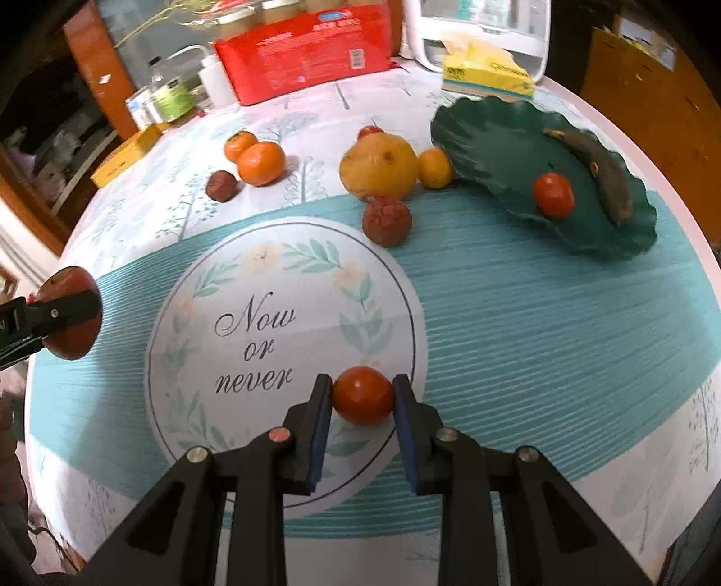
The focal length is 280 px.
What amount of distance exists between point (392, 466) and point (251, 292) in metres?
0.137

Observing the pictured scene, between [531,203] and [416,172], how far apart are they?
9.3cm

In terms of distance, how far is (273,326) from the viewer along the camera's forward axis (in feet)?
0.531

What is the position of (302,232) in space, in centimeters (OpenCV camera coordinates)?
(-4.3, -5.7, 19.2)

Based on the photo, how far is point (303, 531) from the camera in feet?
0.353

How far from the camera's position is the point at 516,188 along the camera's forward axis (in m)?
0.180

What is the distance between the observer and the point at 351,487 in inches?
4.62

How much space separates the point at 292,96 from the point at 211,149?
165 millimetres

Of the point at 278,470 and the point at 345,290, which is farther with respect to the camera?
the point at 345,290

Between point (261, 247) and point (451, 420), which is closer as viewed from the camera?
point (451, 420)

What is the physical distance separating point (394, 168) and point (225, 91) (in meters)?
0.498

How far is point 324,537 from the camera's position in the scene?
0.106 meters

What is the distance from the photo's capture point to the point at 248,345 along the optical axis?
0.159 metres

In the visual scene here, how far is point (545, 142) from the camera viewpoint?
0.693 feet

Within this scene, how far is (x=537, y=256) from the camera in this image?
0.521 feet

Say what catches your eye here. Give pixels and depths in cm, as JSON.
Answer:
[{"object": "tomato", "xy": [363, 396], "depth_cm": 10.7}, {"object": "green dish", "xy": [496, 149], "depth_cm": 20.7}]

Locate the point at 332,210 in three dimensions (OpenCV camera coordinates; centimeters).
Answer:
(-2.2, -7.5, 19.8)

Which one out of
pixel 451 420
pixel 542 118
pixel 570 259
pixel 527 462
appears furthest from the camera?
pixel 542 118
